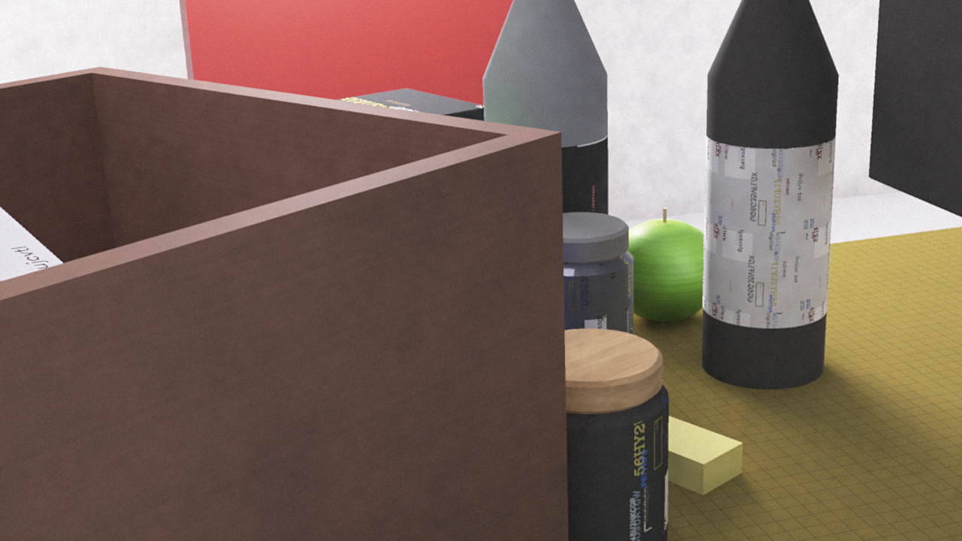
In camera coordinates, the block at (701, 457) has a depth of 0.66 meters.
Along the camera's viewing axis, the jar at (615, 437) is 0.54 meters out.
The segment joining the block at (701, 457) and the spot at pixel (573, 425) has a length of 0.14 meters.
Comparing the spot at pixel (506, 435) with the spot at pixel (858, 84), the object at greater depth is the spot at pixel (858, 84).
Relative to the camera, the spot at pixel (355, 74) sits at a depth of 2.02 meters.
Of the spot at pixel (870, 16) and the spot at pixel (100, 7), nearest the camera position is the spot at pixel (100, 7).
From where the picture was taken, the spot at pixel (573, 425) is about 0.54 meters away.
